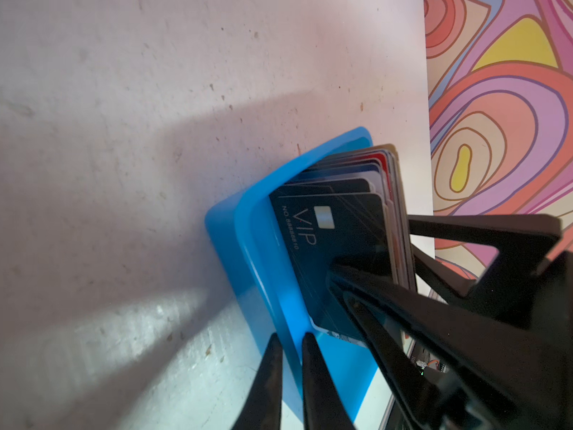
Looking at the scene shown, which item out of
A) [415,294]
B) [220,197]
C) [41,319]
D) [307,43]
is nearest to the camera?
[41,319]

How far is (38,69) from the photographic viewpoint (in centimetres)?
6.7

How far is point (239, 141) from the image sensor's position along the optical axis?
0.117m

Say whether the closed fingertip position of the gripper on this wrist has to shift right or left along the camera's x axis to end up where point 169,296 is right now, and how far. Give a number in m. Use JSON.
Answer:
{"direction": "left", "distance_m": 0.047}

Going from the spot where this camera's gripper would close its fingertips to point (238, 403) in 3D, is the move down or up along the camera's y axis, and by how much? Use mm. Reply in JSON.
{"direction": "down", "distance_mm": 37}

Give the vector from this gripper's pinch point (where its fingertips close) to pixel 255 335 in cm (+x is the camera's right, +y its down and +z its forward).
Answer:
(-1.7, 0.6, 2.5)

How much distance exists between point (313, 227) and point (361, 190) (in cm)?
3.1

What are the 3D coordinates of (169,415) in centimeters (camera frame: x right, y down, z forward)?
(-4.5, 7.3, 9.6)

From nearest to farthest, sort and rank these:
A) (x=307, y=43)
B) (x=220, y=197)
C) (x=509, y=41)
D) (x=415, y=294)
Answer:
(x=415, y=294) → (x=220, y=197) → (x=307, y=43) → (x=509, y=41)

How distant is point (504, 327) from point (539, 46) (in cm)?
56.4

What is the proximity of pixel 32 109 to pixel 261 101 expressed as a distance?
0.288 ft

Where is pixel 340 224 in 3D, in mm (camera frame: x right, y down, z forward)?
(25, 4, 109)

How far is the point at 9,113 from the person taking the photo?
63 millimetres

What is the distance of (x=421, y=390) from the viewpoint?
10.0cm

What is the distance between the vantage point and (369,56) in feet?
0.779

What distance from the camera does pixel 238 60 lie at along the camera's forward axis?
116 mm

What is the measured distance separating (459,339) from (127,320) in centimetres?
10.8

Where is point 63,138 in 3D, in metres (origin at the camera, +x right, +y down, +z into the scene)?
(-0.064, -0.021, 0.071)

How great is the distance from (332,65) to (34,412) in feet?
0.730

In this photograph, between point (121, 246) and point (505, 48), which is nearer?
point (121, 246)

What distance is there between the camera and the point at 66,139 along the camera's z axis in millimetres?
71

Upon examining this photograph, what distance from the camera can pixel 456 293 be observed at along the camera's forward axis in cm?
13.4

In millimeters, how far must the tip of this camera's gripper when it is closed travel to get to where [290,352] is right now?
6

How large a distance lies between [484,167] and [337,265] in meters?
0.533

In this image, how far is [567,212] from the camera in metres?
0.414

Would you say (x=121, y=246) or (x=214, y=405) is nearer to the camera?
(x=121, y=246)
